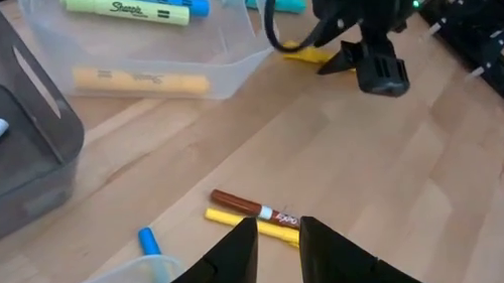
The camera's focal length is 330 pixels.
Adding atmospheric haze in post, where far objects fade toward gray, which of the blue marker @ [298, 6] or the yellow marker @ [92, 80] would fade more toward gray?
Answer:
the blue marker
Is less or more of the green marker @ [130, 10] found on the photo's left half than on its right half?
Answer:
more
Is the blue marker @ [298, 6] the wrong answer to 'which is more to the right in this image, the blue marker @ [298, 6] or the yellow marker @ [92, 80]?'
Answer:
no
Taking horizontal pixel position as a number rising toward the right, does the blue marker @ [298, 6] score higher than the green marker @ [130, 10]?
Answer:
yes
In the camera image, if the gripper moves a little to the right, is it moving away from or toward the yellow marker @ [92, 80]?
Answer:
away from
